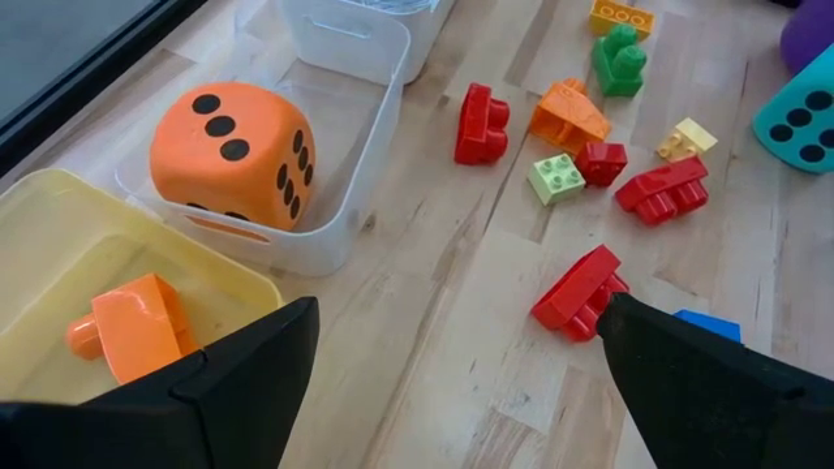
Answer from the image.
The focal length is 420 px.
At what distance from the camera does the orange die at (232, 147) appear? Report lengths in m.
0.250 m
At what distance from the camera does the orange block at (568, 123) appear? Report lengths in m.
0.351 m
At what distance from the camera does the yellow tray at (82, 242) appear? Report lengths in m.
0.304 m
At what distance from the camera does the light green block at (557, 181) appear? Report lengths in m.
0.334 m
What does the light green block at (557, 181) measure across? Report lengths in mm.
37 mm
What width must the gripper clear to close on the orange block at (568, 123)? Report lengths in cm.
6.3 cm
